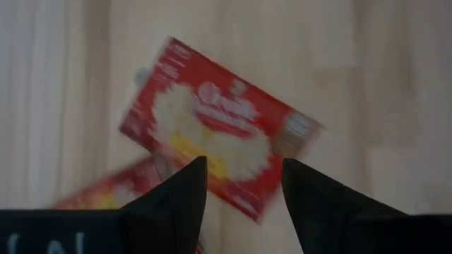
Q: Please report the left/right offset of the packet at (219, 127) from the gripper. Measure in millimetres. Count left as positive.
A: 18
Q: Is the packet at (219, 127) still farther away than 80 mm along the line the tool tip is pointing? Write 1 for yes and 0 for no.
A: 1
